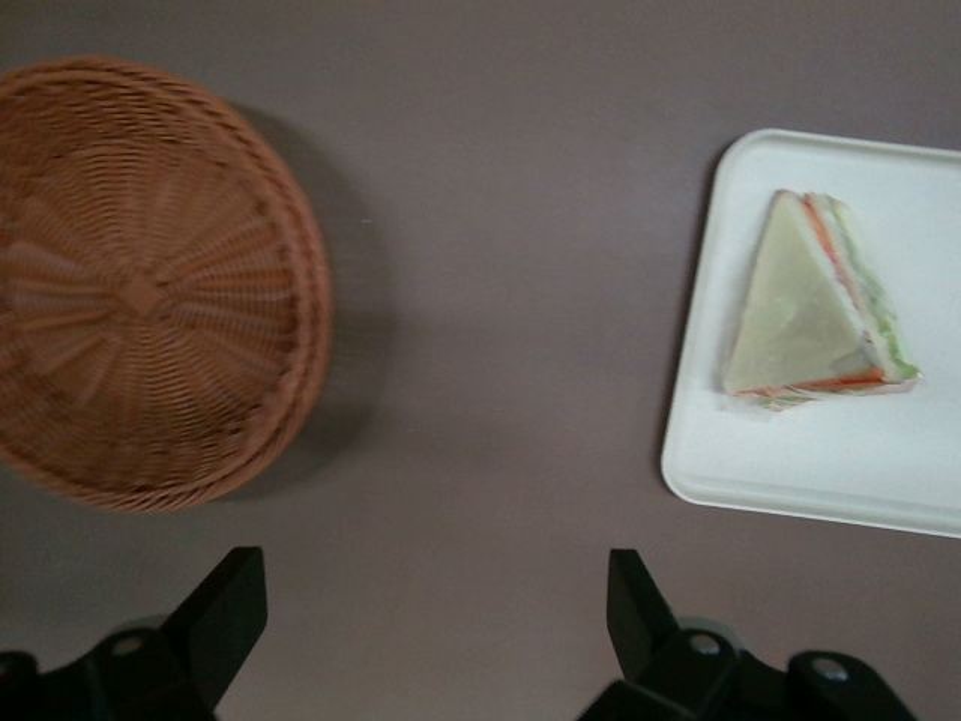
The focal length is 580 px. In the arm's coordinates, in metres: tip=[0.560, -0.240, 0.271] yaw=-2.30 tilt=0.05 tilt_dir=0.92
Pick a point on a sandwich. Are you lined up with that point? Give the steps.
Sandwich: at (819, 334)
Spot straight below the gripper: (484, 377)
Offset right in the picture ≈ 0.200 m
Offset up in the picture ≈ 0.039 m
Picture right, in the arm's axes = (cos(yaw), sin(yaw)) = (cos(-2.30), sin(-2.30)) = (-0.666, -0.746)
Picture up, in the arm's axes = (-sin(yaw), cos(yaw)) = (0.746, -0.666)
Move = offset right · picture right + offset up · picture up = 0.200 · (-0.666, -0.746) + 0.039 · (0.746, -0.666) = (-0.104, -0.175) m
New position = tip + move = (0.560, -0.240) + (-0.104, -0.175) = (0.456, -0.415) m
Distance to move = √((-0.104)² + (-0.175)²) = 0.204 m
Lined up (within 0.02 m)? 0.204 ≥ 0.02, so no
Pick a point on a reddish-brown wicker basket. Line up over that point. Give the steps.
Reddish-brown wicker basket: at (168, 301)
Spot straight below the gripper: (484, 377)
Offset right in the picture ≈ -0.223 m
Offset up in the picture ≈ 0.059 m
Picture right, in the arm's axes = (cos(yaw), sin(yaw)) = (cos(-2.30), sin(-2.30)) = (-0.666, -0.746)
Picture up, in the arm's axes = (-sin(yaw), cos(yaw)) = (0.746, -0.666)
Move = offset right · picture right + offset up · picture up = -0.223 · (-0.666, -0.746) + 0.059 · (0.746, -0.666) = (0.193, 0.127) m
New position = tip + move = (0.560, -0.240) + (0.193, 0.127) = (0.753, -0.113) m
Distance to move = √(0.193² + 0.127²) = 0.231 m
Lined up before moving (within 0.02 m)? 0.231 ≥ 0.02, so no
